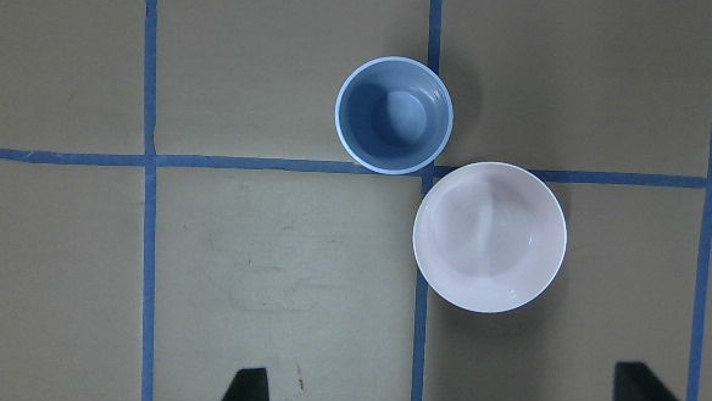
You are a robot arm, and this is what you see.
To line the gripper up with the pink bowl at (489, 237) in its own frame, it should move 0.070 m to the right and 0.030 m down.
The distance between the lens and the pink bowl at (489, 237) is 0.483 m.
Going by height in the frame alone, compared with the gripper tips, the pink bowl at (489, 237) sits higher.
